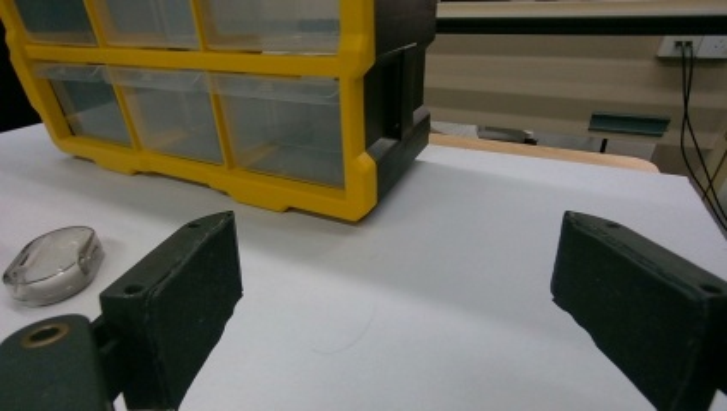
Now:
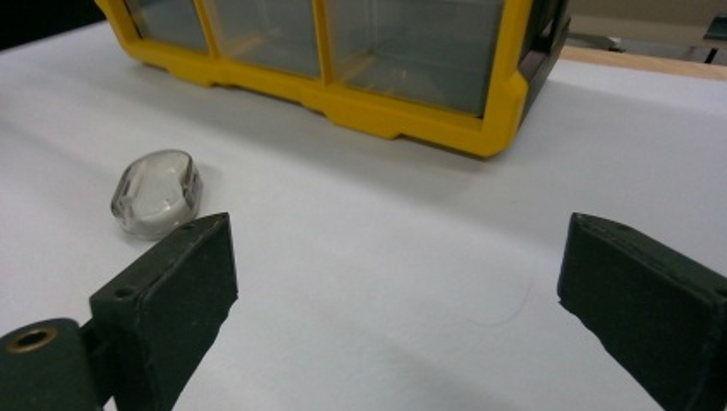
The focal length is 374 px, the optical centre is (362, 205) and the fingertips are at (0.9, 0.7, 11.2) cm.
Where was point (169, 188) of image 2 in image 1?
[66, 257]
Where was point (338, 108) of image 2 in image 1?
[238, 188]
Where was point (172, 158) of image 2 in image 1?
[76, 232]
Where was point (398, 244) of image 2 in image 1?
[269, 294]
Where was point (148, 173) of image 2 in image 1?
[49, 246]
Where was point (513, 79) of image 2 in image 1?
[361, 158]
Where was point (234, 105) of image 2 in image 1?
[151, 189]
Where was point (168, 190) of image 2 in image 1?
[65, 259]
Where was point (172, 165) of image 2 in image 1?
[74, 238]
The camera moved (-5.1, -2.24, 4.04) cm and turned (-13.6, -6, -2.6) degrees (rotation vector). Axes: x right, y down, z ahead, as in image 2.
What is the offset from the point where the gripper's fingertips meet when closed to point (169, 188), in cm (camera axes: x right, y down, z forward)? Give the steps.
Match in image 1: (66, 257)
Lens distortion: small
Corrected for the turn = (66, 257) rotated by (13.6, 6, 2.6) degrees = (125, 156)
Shift in x = 125 - 169 = -44 px
Pixels from centre = 125 - 362 = -237 px
Depth = (focal length · move right - pixels from centre · move ahead) / shift = (374 · (-5.1) - (-237) · 4.04) / (-44) = (-1907.4 - (-957.48)) / (-44) = -949.92 / (-44) = 21.6 cm
Right of the camera = (x - centre x) · depth / focal length = (169 - 362) · 21.6 / 374 = -11.1 cm
Down from the camera = (y - centre y) · depth / focal length = (188 - 205) · 21.6 / 374 = -1.0 cm
Offset = (right, down, depth) - fingertips = (-11.1, -1.0, 21.6) - (0.9, 0.7, 11.2) = (-12.0, -1.7, 10.4) cm
Between the fingers? no
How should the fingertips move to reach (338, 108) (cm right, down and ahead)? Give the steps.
Match in image 1: (238, 188)
Lens distortion: small
Corrected for the turn = (238, 188) rotated by (13.6, 6, 2.6) degrees = (279, 93)
Shift in x = 279 - 338 = -59 px
Pixels from centre = 279 - 362 = -83 px
Depth = (focal length · move right - pixels from centre · move ahead) / shift = (374 · (-5.1) - (-83) · 4.04) / (-59) = (-1907.4 - (-335.32)) / (-59) = -1572.08 / (-59) = 26.6 cm
Right of the camera = (x - centre x) · depth / focal length = (338 - 362) · 26.6 / 374 = -1.7 cm
Down from the camera = (y - centre y) · depth / focal length = (108 - 205) · 26.6 / 374 = -6.9 cm
Offset = (right, down, depth) - fingertips = (-1.7, -6.9, 26.6) - (0.9, 0.7, 11.2) = (-2.6, -7.6, 15.4) cm
Between the fingers? no
